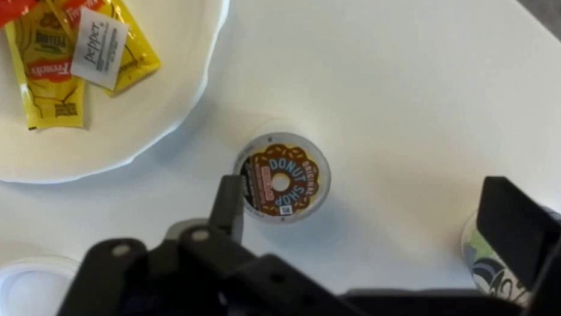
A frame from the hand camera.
pixel x=187, y=176 camera distance: 10.4 inches
distance from pixel x=304, y=93 to pixel x=463, y=87: 3.5 inches
pixel x=227, y=239 depth (from camera): 4.5 inches
closer to viewer pixel x=463, y=87 vs pixel x=367, y=301: Pixel x=367, y=301
pixel x=87, y=142 range from camera: 9.6 inches
pixel x=232, y=157 → pixel x=227, y=239 length: 5.8 inches
